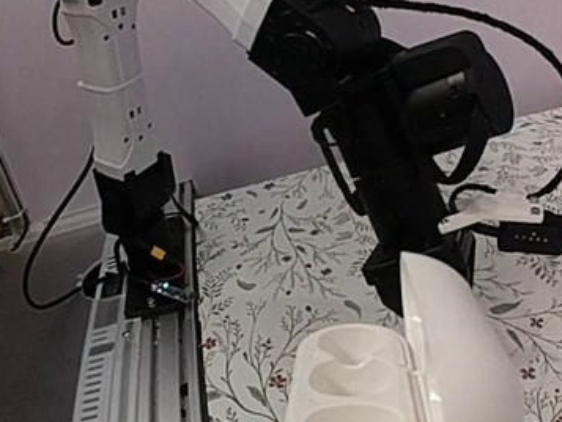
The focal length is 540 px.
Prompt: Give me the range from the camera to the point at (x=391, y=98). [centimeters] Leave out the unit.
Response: 33.6

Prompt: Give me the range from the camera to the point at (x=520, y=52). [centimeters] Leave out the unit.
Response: 82.3

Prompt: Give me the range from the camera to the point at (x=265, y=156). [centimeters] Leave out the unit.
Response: 84.3

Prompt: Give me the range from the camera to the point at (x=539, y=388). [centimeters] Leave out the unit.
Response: 38.0

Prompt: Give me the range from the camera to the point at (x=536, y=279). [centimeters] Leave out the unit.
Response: 48.8

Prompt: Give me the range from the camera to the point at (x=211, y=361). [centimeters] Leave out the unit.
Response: 49.8

